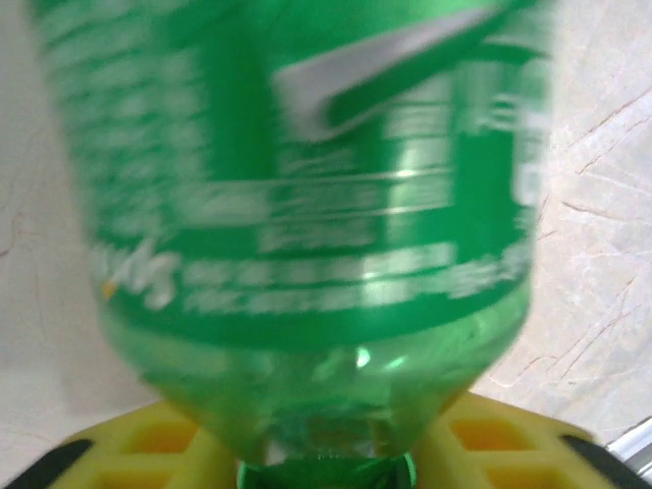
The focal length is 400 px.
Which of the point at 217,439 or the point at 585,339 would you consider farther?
the point at 585,339

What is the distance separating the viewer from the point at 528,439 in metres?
0.06

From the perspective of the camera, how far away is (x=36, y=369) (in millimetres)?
92

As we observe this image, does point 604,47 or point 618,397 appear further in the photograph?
point 618,397

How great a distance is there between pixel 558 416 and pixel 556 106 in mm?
90

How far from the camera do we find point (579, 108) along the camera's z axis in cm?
9.6

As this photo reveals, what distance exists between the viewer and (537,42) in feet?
0.29

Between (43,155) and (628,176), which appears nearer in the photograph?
(43,155)

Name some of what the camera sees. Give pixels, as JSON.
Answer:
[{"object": "green bottle", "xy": [307, 204]}]

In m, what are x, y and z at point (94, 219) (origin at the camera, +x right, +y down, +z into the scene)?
(-0.047, -0.005, 0.083)

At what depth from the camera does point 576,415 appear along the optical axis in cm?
12.1

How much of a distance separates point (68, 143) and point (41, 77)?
0.01 metres

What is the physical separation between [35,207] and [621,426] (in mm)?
173

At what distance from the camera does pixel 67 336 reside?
91 millimetres

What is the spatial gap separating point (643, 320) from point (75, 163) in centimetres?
15.3

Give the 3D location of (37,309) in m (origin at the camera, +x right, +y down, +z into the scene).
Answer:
(-0.063, 0.014, 0.088)

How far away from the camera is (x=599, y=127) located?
0.10 m

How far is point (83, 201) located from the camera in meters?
0.08
